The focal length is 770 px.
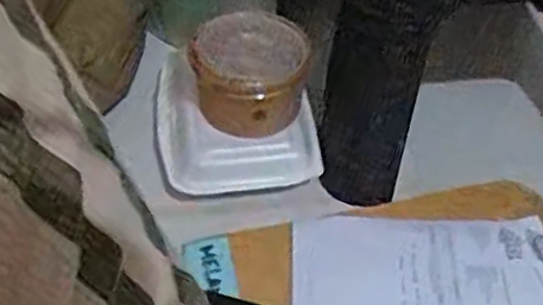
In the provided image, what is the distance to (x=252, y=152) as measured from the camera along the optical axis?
670 millimetres

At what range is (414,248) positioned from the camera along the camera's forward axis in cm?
65.7

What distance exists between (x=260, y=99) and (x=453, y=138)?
0.29 meters

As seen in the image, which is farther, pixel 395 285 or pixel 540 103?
pixel 540 103

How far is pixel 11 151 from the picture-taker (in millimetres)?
194

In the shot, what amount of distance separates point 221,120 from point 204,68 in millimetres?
49

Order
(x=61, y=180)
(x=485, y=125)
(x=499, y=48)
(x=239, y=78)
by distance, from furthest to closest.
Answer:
(x=485, y=125) → (x=499, y=48) → (x=239, y=78) → (x=61, y=180)

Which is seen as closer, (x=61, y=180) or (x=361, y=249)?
(x=61, y=180)

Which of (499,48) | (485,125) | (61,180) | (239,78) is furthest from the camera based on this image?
(485,125)

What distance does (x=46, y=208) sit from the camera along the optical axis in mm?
204

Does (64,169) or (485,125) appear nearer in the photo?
(64,169)

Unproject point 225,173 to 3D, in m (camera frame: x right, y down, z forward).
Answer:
(-0.041, 0.019, 0.691)

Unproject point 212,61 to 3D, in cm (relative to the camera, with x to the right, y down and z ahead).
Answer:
(-5.0, -7.8, 66.6)

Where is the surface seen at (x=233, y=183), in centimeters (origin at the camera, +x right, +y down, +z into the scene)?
(-3.4, 2.8, 69.2)

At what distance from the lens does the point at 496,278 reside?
2.087 feet

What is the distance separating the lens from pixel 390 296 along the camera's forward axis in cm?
65.5

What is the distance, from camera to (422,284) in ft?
2.11

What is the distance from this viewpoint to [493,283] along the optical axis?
2.078 feet

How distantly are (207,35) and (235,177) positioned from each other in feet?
0.41

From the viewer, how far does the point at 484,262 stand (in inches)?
25.31

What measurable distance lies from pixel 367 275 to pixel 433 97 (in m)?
0.24

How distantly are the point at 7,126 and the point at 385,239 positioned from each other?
0.51 m

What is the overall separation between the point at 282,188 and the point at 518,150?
28.3 cm
